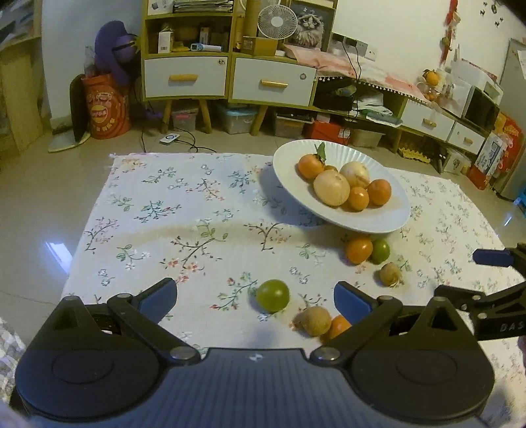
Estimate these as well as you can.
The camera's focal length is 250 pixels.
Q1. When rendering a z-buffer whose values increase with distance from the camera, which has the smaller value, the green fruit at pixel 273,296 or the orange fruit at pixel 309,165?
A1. the green fruit

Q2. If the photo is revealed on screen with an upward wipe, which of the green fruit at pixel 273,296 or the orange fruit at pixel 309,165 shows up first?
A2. the green fruit

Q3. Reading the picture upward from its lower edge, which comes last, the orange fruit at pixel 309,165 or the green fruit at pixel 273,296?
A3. the orange fruit

